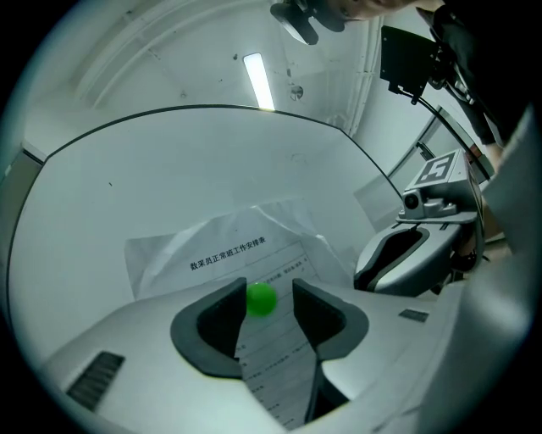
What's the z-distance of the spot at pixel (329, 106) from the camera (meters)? ~2.147 m.
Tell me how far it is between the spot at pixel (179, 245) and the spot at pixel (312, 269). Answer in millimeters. ~139 mm.
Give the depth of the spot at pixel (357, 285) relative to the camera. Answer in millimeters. ~83 mm.
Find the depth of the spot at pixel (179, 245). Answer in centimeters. ~10.6 cm.
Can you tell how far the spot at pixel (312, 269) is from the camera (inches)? ~5.2 in.
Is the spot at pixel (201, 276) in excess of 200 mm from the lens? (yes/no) No.
